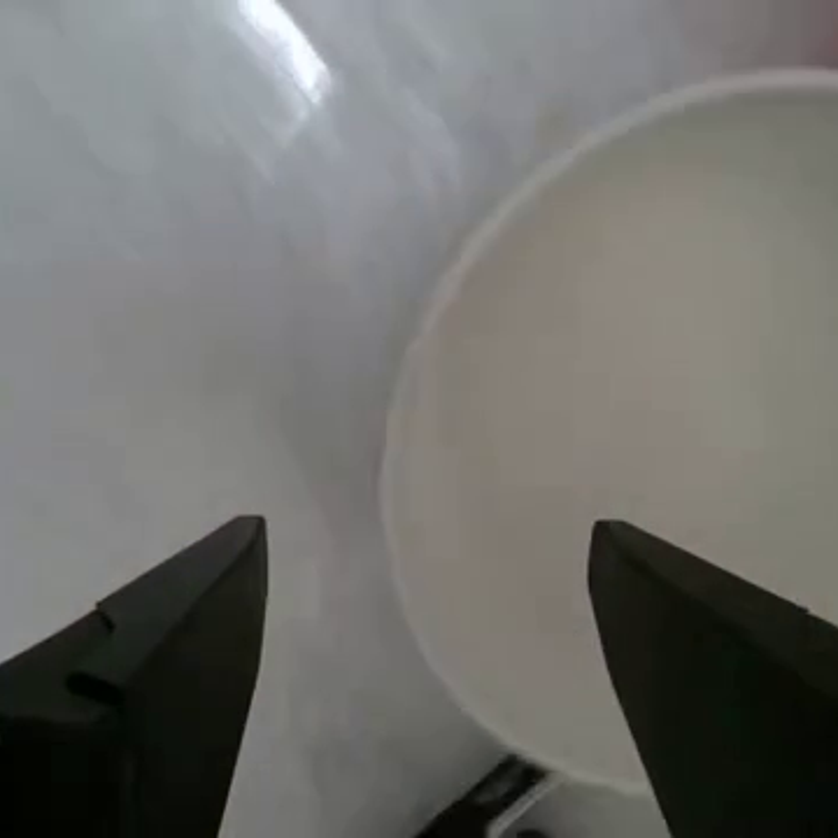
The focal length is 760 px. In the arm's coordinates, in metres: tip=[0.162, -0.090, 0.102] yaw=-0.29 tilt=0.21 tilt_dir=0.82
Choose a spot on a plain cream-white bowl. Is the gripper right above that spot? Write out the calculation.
Plain cream-white bowl: pixel (748, 399)
Where the gripper would land: (365, 448)
Gap right in the picture ≈ 0.101 m
Gap up in the picture ≈ 0.010 m
Picture right, in the arm's axes = (cos(yaw), sin(yaw)) = (cos(-0.29), sin(-0.29)) = (0.958, -0.286)
Picture up, in the arm's axes = (-sin(yaw), cos(yaw)) = (0.286, 0.958)
Move = gap right * picture right + gap up * picture up = 0.101 * (0.958, -0.286) + 0.010 * (0.286, 0.958) = (0.100, -0.019) m
Target = tip + move = (0.162, -0.090) + (0.100, -0.019) = (0.262, -0.109) m
Length of the move = sqrt(0.100^2 + (-0.019)^2) = 0.102 m
Lined up (within 0.02 m)? 0.102 >= 0.02, so no
